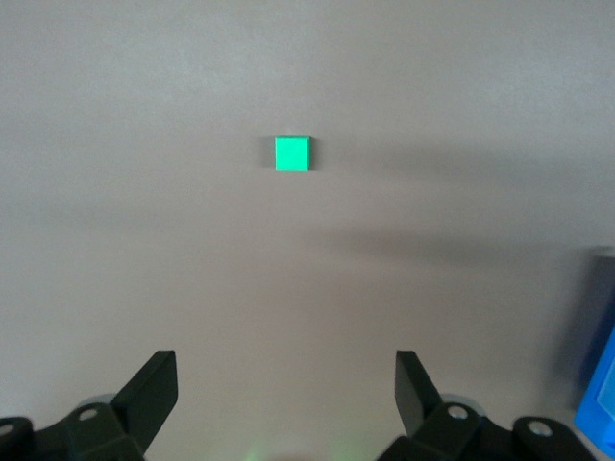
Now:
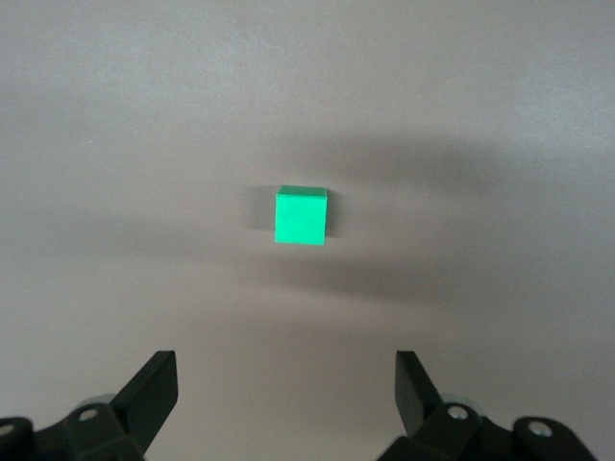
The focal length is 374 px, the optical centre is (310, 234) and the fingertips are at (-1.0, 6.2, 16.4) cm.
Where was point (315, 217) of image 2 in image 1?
[301, 151]
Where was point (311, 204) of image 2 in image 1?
[297, 142]
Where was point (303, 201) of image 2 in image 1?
[292, 140]
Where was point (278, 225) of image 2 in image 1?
[277, 159]
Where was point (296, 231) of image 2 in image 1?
[289, 162]
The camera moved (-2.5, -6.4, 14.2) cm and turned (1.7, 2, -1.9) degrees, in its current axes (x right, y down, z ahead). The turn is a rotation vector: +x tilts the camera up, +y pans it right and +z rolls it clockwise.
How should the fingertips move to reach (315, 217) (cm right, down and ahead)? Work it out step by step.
In image 1: (301, 151)
Lens distortion: small
Without the rotation = (301, 151) rotated by (-1.7, -2, 1.9) degrees = (291, 162)
Disparity in y = 162 - 217 = -55 px
Pixels from centre = 162 - 234 = -72 px
Depth = (focal length · move down - pixels from centre · move ahead) / disparity = (374 · (-6.4) - (-72) · 14.2) / (-55) = (-2393.6 - (-1022.4)) / (-55) = -1371.2 / (-55) = 24.9 cm
Right of the camera = (x - centre x) · depth / focal length = (315 - 310) · 24.9 / 374 = 0.3 cm
Down from the camera = (y - centre y) · depth / focal length = (217 - 234) · 24.9 / 374 = -1.1 cm
Offset = (right, down, depth) - fingertips = (0.3, -1.1, 24.9) - (-1.0, 6.2, 16.4) = (1.3, -7.3, 8.5) cm
Is that point where the fingertips would close? no
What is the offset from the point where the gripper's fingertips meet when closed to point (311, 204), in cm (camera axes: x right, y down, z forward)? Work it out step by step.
In image 1: (297, 142)
Lens distortion: small
Without the rotation = (297, 142) rotated by (-1.7, -2, 1.9) degrees = (287, 153)
Disparity in y = 153 - 204 = -51 px
Pixels from centre = 153 - 234 = -81 px
Depth = (focal length · move down - pixels from centre · move ahead) / disparity = (374 · (-6.4) - (-81) · 14.2) / (-51) = (-2393.6 - (-1150.2)) / (-51) = -1243.4 / (-51) = 24.4 cm
Right of the camera = (x - centre x) · depth / focal length = (311 - 310) · 24.4 / 374 = 0.1 cm
Down from the camera = (y - centre y) · depth / focal length = (204 - 234) · 24.4 / 374 = -2.0 cm
Offset = (right, down, depth) - fingertips = (0.1, -2.0, 24.4) - (-1.0, 6.2, 16.4) = (1.1, -8.2, 8.0) cm
Is that point where the fingertips would close? no
